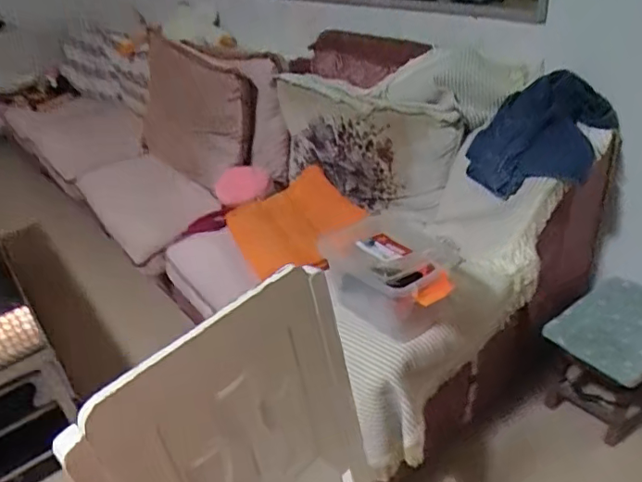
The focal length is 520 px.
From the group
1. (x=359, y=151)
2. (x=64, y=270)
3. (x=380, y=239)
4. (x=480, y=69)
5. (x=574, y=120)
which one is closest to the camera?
(x=380, y=239)

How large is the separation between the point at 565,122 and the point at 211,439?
1.122 metres

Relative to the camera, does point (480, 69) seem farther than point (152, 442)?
Yes

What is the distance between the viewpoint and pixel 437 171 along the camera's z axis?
1507mm

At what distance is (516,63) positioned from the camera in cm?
143.5

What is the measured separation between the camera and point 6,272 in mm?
2018

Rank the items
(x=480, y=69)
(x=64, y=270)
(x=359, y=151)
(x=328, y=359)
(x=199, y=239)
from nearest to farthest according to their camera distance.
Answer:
1. (x=328, y=359)
2. (x=480, y=69)
3. (x=359, y=151)
4. (x=199, y=239)
5. (x=64, y=270)

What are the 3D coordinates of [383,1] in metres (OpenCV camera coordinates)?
(0.199, -0.768, 1.682)

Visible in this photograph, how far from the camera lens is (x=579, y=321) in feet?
4.803

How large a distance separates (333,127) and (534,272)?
30.18 inches

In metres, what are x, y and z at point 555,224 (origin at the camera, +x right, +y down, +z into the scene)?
(0.577, -0.040, 1.293)

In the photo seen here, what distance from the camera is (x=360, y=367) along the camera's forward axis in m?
1.120

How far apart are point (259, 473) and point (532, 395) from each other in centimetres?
113.6

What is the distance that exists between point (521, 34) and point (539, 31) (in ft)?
0.167

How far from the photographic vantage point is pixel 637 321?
146.4 centimetres

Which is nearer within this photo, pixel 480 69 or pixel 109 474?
pixel 109 474

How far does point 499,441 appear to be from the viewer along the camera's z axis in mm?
1653

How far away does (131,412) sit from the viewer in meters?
0.575

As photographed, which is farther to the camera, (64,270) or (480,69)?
(64,270)

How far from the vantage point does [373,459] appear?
1167mm

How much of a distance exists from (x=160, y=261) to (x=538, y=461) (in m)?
1.401

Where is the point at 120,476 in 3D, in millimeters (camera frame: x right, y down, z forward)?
(-226, 266, 590)

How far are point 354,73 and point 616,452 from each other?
136.7 cm
